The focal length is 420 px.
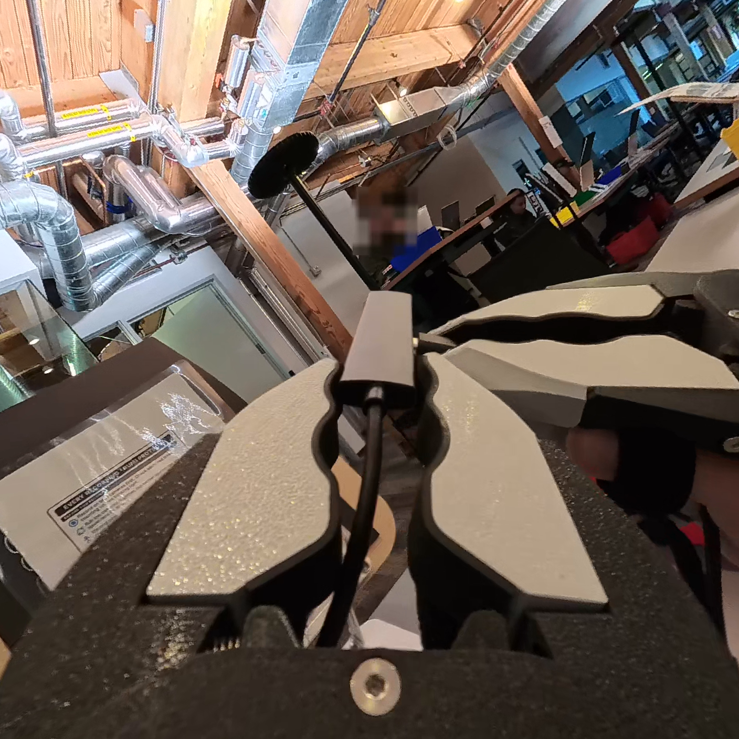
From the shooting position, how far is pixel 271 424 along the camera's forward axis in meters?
0.097

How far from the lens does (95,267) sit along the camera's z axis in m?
3.381

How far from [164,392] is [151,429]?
46mm

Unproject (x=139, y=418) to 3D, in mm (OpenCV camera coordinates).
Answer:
(-248, 56, 460)

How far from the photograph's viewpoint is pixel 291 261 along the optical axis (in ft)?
10.735

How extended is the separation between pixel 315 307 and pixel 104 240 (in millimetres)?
1592

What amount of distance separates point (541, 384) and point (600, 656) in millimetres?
82

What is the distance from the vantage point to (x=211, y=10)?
94.13 inches

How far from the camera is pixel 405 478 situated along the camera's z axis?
10.090 feet

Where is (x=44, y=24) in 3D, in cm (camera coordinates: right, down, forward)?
(-180.5, -189.3, 250.9)

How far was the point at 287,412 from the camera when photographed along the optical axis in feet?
0.331

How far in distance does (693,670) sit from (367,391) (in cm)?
8.6

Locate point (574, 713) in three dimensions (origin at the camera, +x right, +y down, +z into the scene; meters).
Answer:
(0.023, 0.039, 0.045)

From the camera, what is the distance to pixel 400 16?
15.243 feet

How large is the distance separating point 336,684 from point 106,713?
0.025 metres

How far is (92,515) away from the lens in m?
0.401

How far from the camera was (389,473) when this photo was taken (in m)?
3.417
